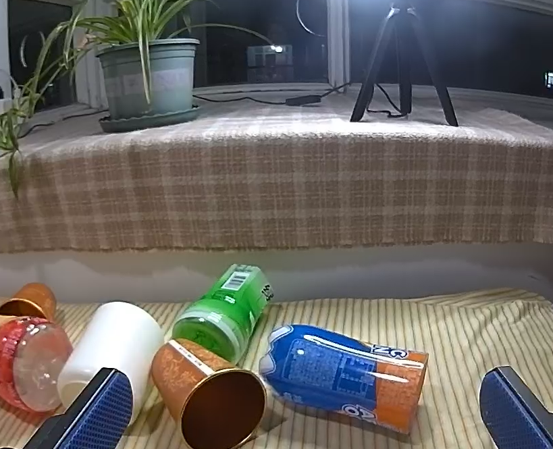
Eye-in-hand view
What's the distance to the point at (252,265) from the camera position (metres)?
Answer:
Its depth is about 0.475m.
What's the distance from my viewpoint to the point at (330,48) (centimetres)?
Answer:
The depth is 106.8cm.
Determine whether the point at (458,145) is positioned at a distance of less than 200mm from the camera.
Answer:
no
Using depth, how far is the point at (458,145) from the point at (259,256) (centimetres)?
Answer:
Roughly 25.4cm in a straight line.
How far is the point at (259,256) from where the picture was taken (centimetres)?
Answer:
About 47.3cm.
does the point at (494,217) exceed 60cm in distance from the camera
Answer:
no
